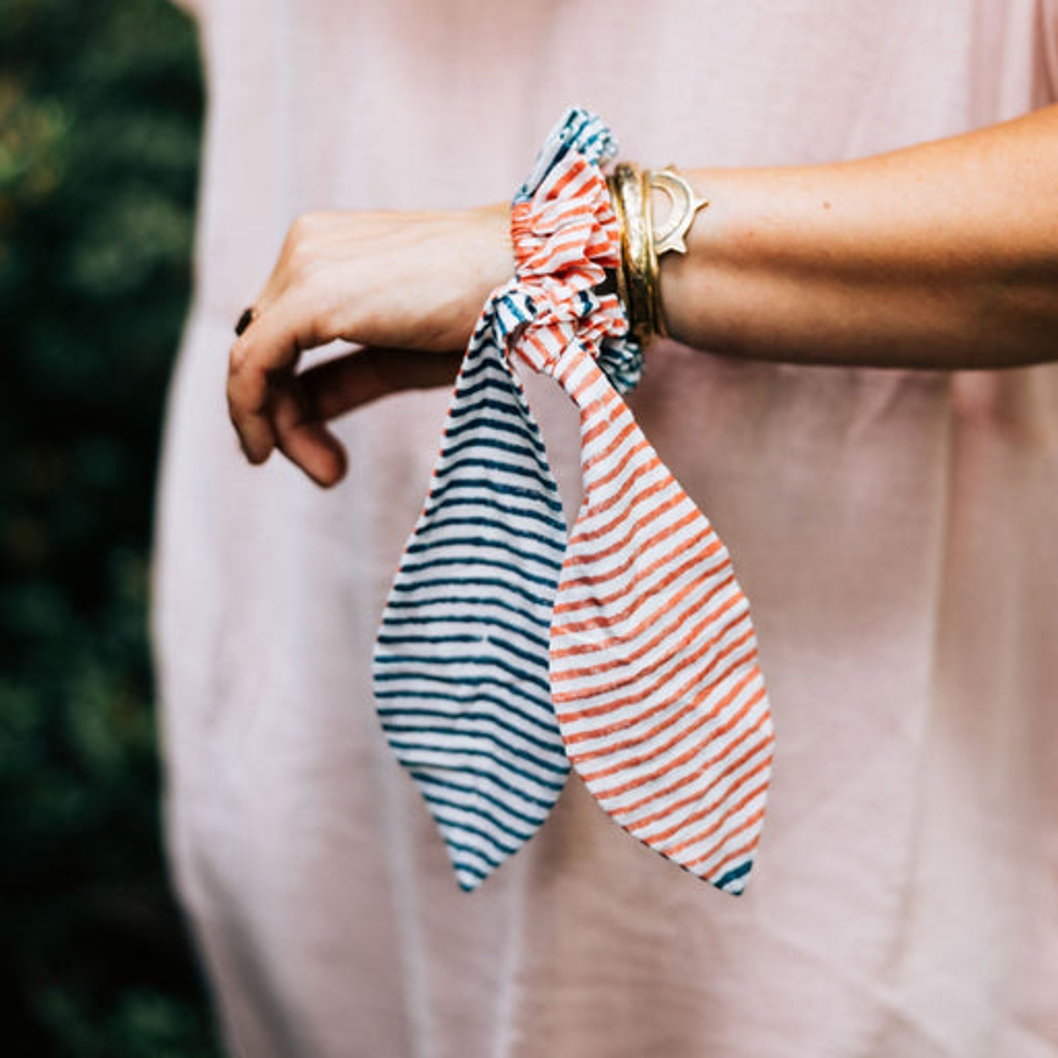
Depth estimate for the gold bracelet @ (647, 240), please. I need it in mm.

563

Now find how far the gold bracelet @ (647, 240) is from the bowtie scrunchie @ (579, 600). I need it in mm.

126

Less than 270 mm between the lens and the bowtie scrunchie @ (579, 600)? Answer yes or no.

No.

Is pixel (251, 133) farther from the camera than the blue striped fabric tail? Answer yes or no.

Yes.

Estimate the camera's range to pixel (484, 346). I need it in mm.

554

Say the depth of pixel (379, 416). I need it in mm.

716

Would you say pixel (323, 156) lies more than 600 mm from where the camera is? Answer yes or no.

Yes.

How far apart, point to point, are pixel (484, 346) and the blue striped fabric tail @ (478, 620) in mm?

108

